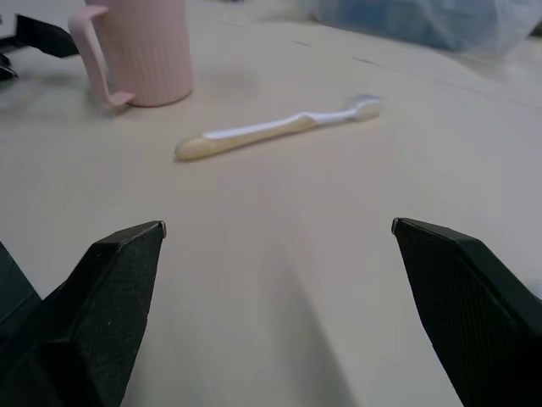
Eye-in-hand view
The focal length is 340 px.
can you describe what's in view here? a white and tan toothbrush lies on a pale surface, with a pink ribbed mug behind it to the left. there's something bluish and see-through, like plastic, at the top right, and a bit of something black at the left edge. two dark gripper fingers poke in from the bottom corners.
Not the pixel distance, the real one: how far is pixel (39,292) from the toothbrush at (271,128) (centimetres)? 17.9
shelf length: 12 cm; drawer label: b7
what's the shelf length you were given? 12 cm
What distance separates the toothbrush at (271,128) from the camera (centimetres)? 25.6
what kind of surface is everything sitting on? it's all on a smooth, pale, off-white surface that looks like a tabletop.
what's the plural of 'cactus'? it's 'cacti', though 'cactuses' is fine too.
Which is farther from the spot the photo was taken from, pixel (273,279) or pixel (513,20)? pixel (513,20)
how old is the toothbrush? can't tell from the photo
